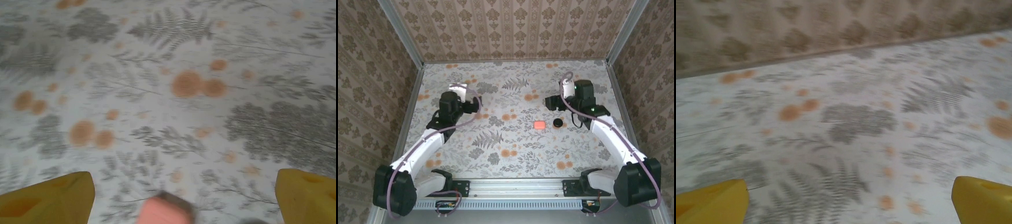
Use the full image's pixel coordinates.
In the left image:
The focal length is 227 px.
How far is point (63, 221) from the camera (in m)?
0.072
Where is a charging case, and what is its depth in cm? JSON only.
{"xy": [163, 215], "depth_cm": 24.3}
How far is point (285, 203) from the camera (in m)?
0.087
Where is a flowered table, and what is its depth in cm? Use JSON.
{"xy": [186, 31], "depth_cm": 38.2}
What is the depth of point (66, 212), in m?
0.074
